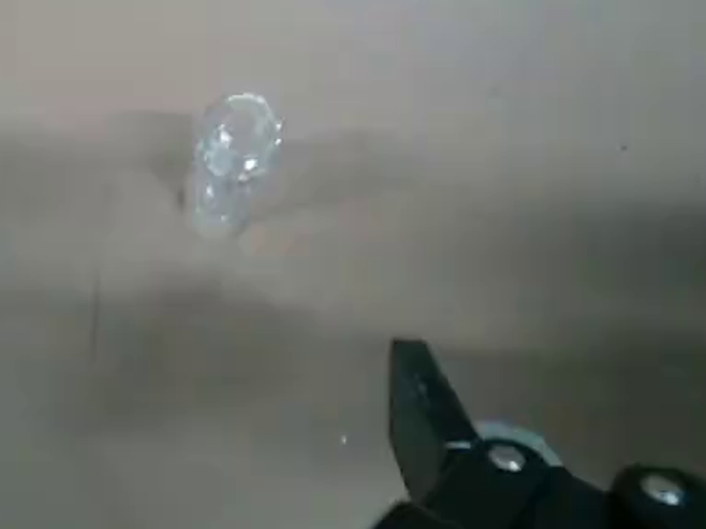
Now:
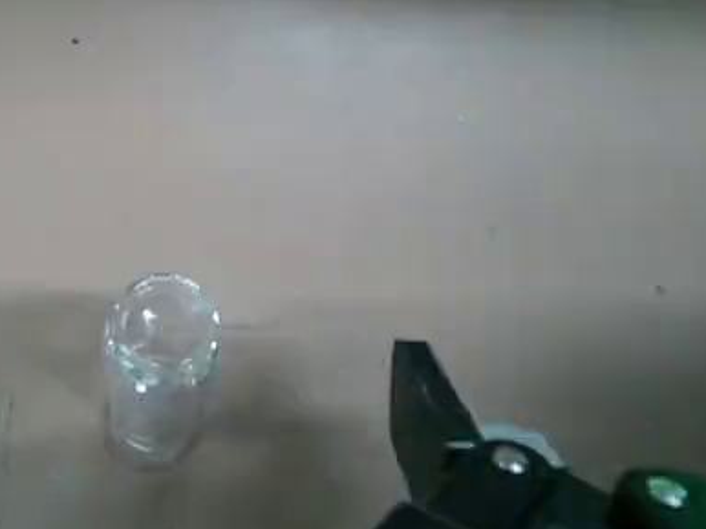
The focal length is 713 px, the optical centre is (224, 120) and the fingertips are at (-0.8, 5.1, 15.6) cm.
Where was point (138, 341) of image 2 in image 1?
[213, 145]
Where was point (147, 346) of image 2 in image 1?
[220, 149]
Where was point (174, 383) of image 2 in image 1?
[243, 173]
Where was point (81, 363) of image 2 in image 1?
[161, 161]
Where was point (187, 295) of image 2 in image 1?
[259, 109]
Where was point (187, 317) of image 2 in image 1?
[256, 125]
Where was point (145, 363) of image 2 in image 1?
[217, 162]
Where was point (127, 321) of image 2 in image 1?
[210, 125]
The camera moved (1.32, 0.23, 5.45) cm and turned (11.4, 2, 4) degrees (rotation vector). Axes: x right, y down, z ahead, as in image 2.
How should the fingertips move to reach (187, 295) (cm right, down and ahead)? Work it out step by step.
In image 1: (259, 109)
Lens distortion: small
With the camera's turn undone = (259, 109) rotated by (-11.4, -2, -4) degrees = (239, 251)
Disparity in x = 239 - 187 = 52 px
Pixels from centre = 239 - 224 = 15 px
Depth = (focal length * move right - pixels from centre * move ahead) / disparity = (713 * 1.32 - 15 * 5.45) / 52 = (941.16 - 81.75) / 52 = 859.41 / 52 = 16.5 cm
Right of the camera = (x - centre x) * depth / focal length = (187 - 224) * 16.5 / 713 = -0.9 cm
Down from the camera = (y - centre y) * depth / focal length = (295 - 120) * 16.5 / 713 = 4.0 cm
From the fingertips = (right, down, depth) - fingertips = (-0.9, 4.0, 16.5) - (-0.8, 5.1, 15.6) = (-0.1, -1.1, 0.9) cm
Is that point where the fingertips would close? maybe
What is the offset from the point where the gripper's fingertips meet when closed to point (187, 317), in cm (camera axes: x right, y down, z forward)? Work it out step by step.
In image 1: (256, 125)
Lens distortion: small
With the camera's turn undone = (256, 125) rotated by (-11.4, -2, -4) degrees = (237, 267)
Disparity in x = 237 - 187 = 50 px
Pixels from centre = 237 - 224 = 13 px
Depth = (focal length * move right - pixels from centre * move ahead) / disparity = (713 * 1.32 - 13 * 5.45) / 50 = (941.16 - 70.85) / 50 = 870.31 / 50 = 17.4 cm
Right of the camera = (x - centre x) * depth / focal length = (187 - 224) * 17.4 / 713 = -0.9 cm
Down from the camera = (y - centre y) * depth / focal length = (317 - 120) * 17.4 / 713 = 4.8 cm
From the fingertips = (right, down, depth) - fingertips = (-0.9, 4.8, 17.4) - (-0.8, 5.1, 15.6) = (-0.1, -0.3, 1.8) cm
Is that point where the fingertips would close? no
